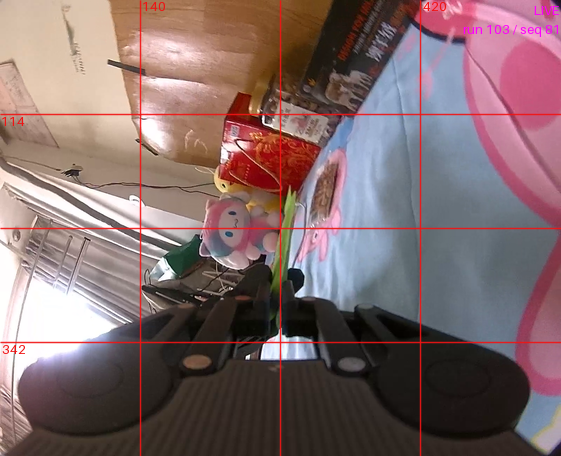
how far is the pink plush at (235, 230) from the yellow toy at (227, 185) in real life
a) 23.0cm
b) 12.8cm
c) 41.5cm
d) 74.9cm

b) 12.8cm

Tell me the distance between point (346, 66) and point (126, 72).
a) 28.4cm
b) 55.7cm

b) 55.7cm

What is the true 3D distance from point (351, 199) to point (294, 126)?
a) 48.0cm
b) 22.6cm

b) 22.6cm

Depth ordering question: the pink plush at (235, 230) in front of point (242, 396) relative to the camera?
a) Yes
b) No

b) No

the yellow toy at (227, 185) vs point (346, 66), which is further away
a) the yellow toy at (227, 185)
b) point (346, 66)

a) the yellow toy at (227, 185)

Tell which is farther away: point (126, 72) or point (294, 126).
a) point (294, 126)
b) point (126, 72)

b) point (126, 72)

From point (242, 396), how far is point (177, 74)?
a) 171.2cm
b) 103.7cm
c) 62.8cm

c) 62.8cm

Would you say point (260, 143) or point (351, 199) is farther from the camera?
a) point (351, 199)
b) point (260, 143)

b) point (260, 143)

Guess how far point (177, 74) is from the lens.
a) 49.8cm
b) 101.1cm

a) 49.8cm

